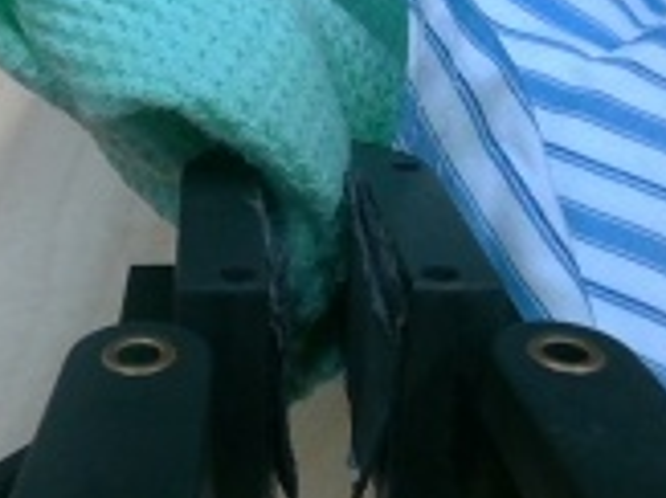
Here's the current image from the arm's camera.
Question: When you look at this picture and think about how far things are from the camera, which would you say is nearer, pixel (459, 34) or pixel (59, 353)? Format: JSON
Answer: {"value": "pixel (459, 34)"}

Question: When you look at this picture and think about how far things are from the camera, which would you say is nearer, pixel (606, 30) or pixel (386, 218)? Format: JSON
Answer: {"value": "pixel (386, 218)"}

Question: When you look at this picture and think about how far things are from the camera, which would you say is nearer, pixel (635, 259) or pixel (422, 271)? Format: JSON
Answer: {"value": "pixel (422, 271)"}

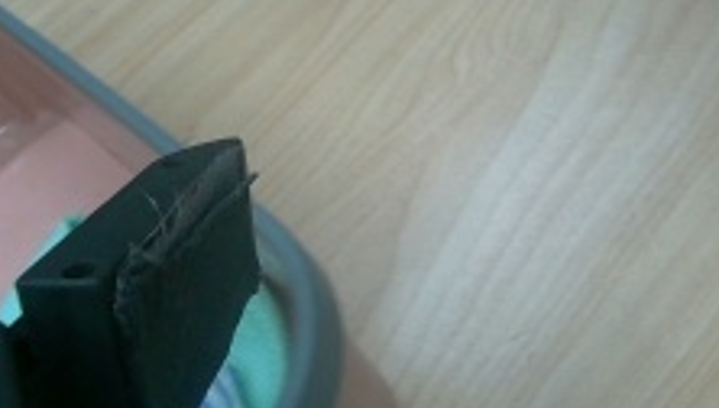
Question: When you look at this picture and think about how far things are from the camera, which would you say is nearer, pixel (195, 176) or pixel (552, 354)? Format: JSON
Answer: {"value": "pixel (195, 176)"}

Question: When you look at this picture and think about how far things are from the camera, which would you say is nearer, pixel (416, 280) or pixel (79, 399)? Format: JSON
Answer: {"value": "pixel (79, 399)"}

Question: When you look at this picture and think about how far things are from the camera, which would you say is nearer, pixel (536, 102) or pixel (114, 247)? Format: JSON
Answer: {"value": "pixel (114, 247)"}

